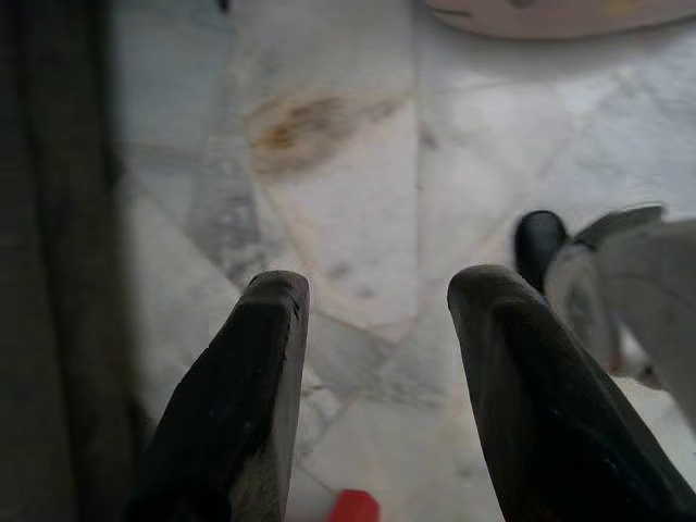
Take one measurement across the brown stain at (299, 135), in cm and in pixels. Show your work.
Actual size ≈ 18.8 cm
Edge pixels: (251, 144), (378, 122)
Apparent size = √((378 − 251)² + (144 − 122)²) = 129 px
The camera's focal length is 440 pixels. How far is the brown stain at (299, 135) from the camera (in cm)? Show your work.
Depth = focal length × actual size ÷ apparent size = 440 × 18.8 ÷ 129 = 64.1 cm
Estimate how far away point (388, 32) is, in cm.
58.9
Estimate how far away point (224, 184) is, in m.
0.658
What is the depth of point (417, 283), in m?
0.615
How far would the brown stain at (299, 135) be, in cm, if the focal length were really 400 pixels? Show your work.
Depth = focal length × actual size ÷ apparent size = 400 × 18.8 ÷ 129 = 58.3 cm
